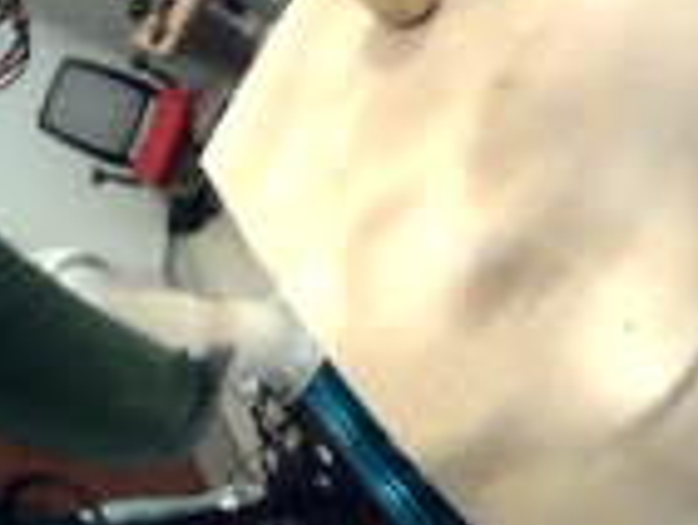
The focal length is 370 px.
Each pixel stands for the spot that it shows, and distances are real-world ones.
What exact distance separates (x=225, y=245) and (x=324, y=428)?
1564 millimetres

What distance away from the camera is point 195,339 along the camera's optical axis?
40.0 centimetres

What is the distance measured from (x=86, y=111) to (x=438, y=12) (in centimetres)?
184.9

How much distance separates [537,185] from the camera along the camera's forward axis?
0.308 m

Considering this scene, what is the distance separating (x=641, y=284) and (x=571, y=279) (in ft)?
0.185

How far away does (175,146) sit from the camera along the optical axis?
4.831 feet

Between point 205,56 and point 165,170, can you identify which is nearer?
point 165,170

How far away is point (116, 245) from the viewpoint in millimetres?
2001

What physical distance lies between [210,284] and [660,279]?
1991 mm

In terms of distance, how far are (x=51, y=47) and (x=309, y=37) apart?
2150mm

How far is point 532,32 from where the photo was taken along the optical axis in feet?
1.007

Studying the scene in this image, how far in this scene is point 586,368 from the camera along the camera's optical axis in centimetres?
27.4

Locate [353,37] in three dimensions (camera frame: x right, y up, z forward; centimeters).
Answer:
(0.8, 32.7, 47.7)

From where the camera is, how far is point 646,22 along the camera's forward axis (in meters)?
0.231

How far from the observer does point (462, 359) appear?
34.4 cm

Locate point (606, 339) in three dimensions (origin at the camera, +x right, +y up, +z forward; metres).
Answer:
(0.198, -0.073, 0.265)

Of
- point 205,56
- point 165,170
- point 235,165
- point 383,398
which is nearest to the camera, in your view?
point 383,398

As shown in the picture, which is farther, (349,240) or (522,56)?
(349,240)

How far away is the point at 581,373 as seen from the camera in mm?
276

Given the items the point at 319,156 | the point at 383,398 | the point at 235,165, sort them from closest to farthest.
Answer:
the point at 383,398
the point at 319,156
the point at 235,165

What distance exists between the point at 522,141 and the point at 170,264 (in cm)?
235.3

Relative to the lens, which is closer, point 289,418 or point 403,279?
point 403,279

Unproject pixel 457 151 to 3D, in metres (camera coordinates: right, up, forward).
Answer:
(0.113, 0.110, 0.361)
